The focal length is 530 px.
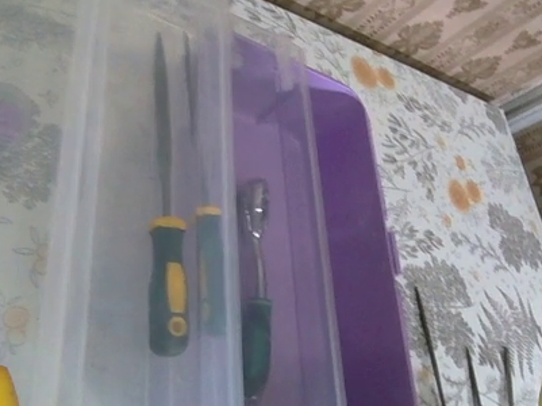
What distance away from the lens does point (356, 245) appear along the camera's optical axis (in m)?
0.387

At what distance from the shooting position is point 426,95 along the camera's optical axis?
65.3 cm

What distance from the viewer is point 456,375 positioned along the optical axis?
48.2 cm

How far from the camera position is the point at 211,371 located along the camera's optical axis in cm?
19.8

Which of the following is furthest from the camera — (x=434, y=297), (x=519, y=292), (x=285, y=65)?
(x=519, y=292)

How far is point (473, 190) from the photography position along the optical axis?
2.100 ft

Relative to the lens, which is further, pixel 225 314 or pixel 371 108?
pixel 371 108

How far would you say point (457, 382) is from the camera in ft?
1.576

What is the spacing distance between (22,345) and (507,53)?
26.85 inches

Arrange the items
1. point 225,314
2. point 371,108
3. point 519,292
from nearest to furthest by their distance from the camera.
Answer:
point 225,314 < point 371,108 < point 519,292

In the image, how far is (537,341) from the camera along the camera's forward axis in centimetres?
60.3

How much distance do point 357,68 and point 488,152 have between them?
0.258 m

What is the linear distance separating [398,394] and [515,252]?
1.294 feet

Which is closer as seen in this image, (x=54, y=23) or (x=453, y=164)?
(x=54, y=23)

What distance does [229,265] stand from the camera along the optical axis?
211mm

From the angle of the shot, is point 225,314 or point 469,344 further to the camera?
point 469,344

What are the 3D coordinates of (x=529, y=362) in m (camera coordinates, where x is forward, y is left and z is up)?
(0.575, -0.282, -0.173)

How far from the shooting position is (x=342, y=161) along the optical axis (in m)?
0.415

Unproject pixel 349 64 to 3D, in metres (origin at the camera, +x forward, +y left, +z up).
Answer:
(0.562, -0.084, 0.149)

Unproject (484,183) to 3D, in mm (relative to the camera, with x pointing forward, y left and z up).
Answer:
(666, -270, 25)

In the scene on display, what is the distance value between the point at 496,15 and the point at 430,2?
0.099 meters

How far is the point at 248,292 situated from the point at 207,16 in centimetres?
18.1

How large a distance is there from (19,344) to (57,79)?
0.535ft
